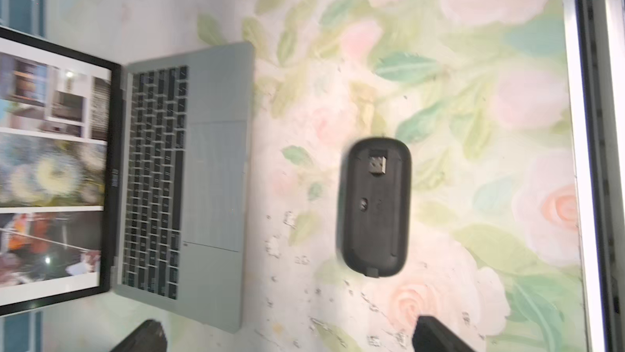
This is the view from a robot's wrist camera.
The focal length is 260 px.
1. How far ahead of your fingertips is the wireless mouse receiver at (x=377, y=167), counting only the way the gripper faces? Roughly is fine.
139 mm.
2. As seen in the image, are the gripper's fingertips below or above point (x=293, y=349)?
Above.
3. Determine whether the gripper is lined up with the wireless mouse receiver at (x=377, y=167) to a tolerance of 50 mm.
No.
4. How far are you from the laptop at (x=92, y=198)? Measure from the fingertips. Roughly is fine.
360 mm.
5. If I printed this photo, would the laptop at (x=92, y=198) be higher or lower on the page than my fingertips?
Higher.
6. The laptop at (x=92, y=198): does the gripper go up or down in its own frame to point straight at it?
Down.
